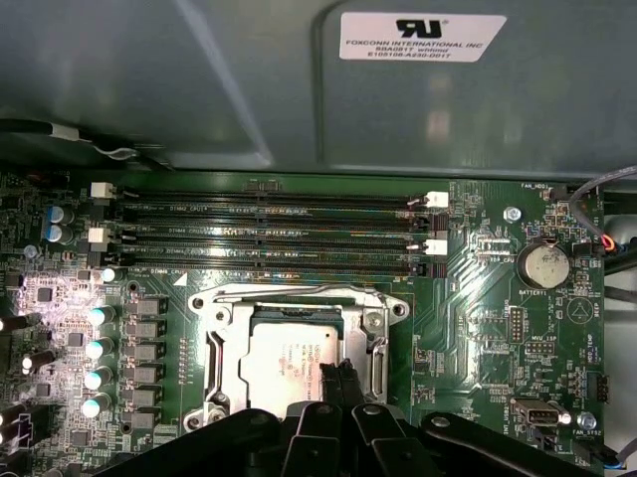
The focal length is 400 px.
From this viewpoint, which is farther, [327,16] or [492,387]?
[492,387]

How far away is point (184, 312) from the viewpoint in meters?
0.19

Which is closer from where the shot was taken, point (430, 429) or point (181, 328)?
point (430, 429)

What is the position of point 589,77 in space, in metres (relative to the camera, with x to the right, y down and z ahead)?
(0.063, -0.039, 0.090)

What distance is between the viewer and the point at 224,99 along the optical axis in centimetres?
11.4

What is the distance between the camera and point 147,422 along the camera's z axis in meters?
0.18

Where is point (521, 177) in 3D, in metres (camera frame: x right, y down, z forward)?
(0.096, -0.032, 0.184)

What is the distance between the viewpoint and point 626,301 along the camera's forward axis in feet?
0.65

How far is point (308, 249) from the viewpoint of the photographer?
18.4 cm

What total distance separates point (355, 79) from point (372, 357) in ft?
0.40

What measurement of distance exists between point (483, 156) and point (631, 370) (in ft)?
0.45

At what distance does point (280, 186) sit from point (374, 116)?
0.08 metres

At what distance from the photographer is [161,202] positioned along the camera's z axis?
0.611ft

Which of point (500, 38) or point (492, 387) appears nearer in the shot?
point (500, 38)

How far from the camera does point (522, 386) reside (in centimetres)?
18.1

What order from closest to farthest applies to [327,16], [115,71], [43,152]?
[327,16]
[115,71]
[43,152]

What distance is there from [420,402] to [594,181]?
0.12 meters

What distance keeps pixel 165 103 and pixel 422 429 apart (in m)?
0.12

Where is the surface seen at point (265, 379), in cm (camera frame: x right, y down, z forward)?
(-2.3, 6.0, 17.6)

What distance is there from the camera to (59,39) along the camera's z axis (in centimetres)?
8.4

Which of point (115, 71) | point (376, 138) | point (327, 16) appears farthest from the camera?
point (376, 138)

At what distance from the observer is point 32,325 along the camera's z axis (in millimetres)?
187

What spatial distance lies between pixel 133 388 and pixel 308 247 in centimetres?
10.5
